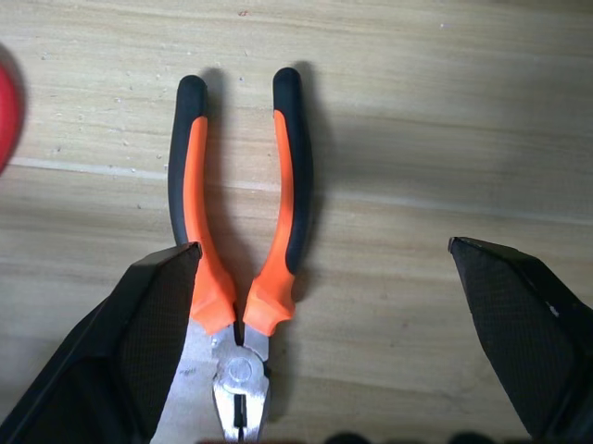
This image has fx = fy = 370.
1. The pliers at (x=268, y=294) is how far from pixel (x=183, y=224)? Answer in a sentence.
Between pixel (x=183, y=224) and the pliers at (x=268, y=294), the distance is 4.4cm.
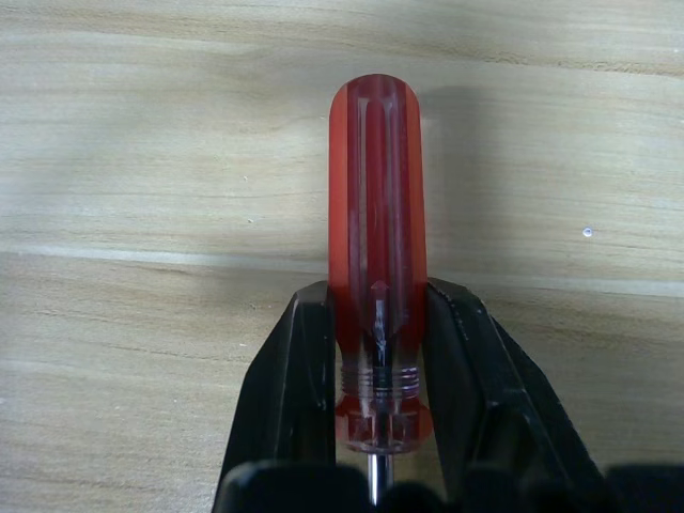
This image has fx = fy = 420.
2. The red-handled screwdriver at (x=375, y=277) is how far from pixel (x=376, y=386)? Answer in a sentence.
Between pixel (x=376, y=386) and the red-handled screwdriver at (x=375, y=277), the distance is 2.3cm.
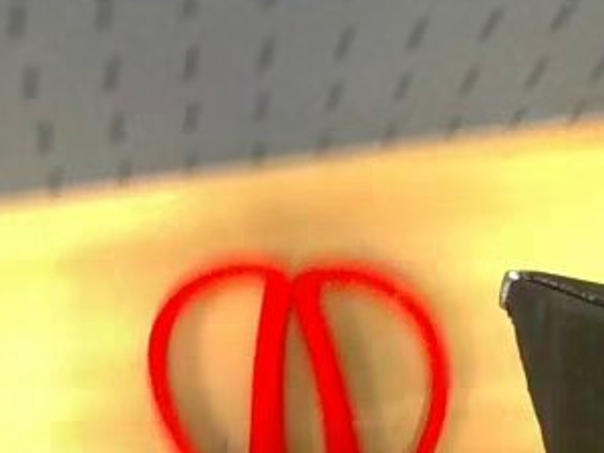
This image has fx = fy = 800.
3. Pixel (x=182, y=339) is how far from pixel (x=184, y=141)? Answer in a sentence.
Between pixel (x=184, y=141) and pixel (x=182, y=339), the distance is 6.8cm.
